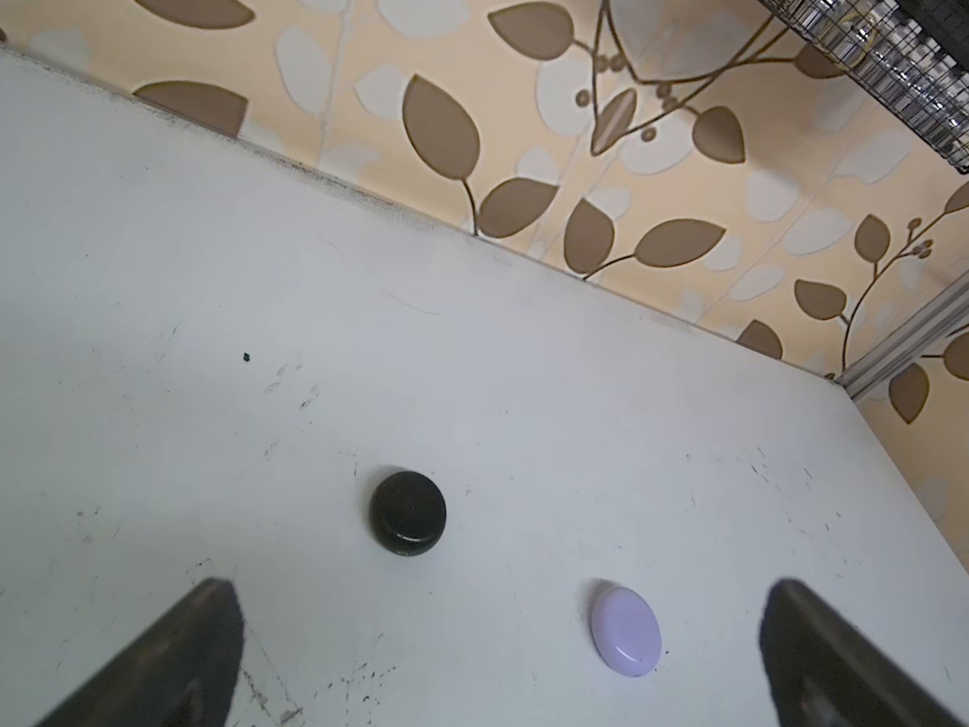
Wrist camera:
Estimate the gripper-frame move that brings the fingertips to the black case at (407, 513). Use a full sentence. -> The gripper should go 5.6 cm left, 16.5 cm down and 18.0 cm forward.
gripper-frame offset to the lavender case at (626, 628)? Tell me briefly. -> You'd move 8.2 cm right, 24.2 cm down and 16.0 cm forward.
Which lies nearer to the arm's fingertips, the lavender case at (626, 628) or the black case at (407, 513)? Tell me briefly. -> The black case — that one's closer.
